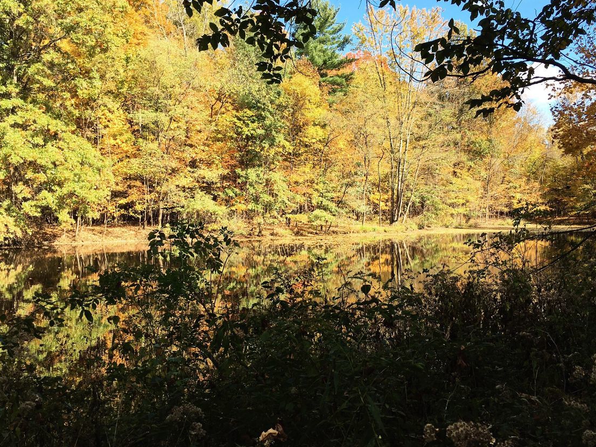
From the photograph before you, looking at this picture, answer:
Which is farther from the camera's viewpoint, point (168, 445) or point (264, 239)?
point (264, 239)

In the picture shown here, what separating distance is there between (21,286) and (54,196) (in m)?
8.53

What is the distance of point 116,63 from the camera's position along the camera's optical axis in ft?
59.0

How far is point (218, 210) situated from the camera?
2078 cm

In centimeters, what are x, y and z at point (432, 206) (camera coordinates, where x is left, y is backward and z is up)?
(-1143, -3119, 142)

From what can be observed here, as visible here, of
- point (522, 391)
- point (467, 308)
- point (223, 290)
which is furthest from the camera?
point (223, 290)

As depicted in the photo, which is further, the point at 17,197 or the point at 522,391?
the point at 17,197

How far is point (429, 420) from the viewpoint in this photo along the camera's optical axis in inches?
79.7

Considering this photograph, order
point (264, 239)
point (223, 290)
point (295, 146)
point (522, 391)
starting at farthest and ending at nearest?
point (295, 146), point (264, 239), point (223, 290), point (522, 391)

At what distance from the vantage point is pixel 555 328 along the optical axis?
3.47 metres

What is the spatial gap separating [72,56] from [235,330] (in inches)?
721

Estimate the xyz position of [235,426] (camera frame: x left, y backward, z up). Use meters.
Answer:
(0.40, -2.29, -1.28)

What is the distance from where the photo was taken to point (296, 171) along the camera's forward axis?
1018 inches

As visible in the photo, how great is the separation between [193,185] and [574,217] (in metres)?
20.1

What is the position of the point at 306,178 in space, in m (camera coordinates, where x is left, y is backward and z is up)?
(-0.57, -25.72, 3.12)

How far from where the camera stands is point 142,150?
68.3 ft

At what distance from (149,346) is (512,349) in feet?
13.5

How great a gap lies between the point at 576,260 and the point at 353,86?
2590 centimetres

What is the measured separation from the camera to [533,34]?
302 centimetres

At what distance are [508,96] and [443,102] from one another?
90.5 ft

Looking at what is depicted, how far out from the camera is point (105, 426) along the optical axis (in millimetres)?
2552

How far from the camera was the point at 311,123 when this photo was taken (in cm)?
2571

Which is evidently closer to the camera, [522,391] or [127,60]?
[522,391]
